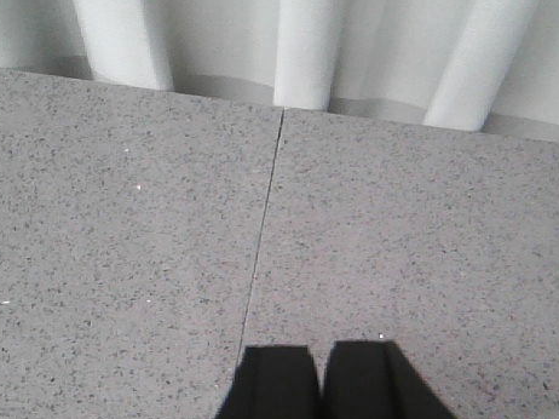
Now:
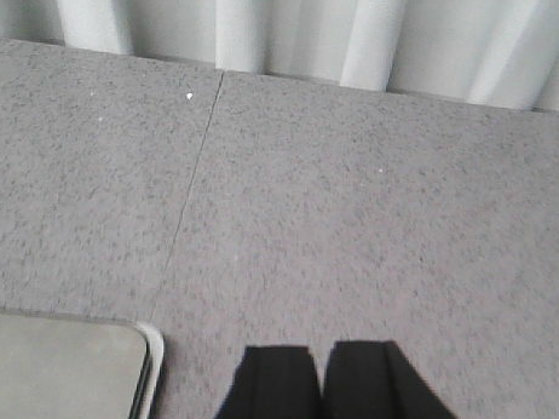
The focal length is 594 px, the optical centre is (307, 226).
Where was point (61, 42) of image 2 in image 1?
[85, 76]
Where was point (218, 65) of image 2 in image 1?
[277, 103]
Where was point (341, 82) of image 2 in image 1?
[428, 121]
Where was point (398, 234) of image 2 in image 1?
[514, 347]
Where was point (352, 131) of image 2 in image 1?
[446, 192]
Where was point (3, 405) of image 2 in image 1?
out of view
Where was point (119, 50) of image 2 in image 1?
[156, 85]
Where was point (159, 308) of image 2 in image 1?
out of view
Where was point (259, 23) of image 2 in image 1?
[330, 54]
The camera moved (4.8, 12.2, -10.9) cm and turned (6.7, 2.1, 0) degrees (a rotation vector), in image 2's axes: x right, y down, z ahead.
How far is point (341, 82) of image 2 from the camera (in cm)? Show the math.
In image 1: (428, 121)
Lens distortion: small
Without the rotation = (428, 121) rotated by (-6.7, -2.1, 0) degrees = (404, 192)
Shift in y = 192 - 82 = 110 px
Pixels from centre = 192 - 226 = -34 px
Depth = (focal length * move down - pixels from centre * move ahead) / shift = (594 * 12.2 - (-34) * (-10.9)) / 110 = (7246.8 - 370.6) / 110 = 6876.2 / 110 = 62.5 cm
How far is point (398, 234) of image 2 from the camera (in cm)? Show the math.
In image 1: (514, 347)
Lens distortion: small
Without the rotation = (514, 347) rotated by (-6.7, -2.1, 0) degrees = (496, 419)
Shift in y = 419 - 234 = 185 px
Pixels from centre = 419 - 226 = 193 px
Depth = (focal length * move down - pixels from centre * move ahead) / shift = (594 * 12.2 - 193 * (-10.9)) / 185 = (7246.8 - (-2103.7)) / 185 = 9350.5 / 185 = 50.5 cm
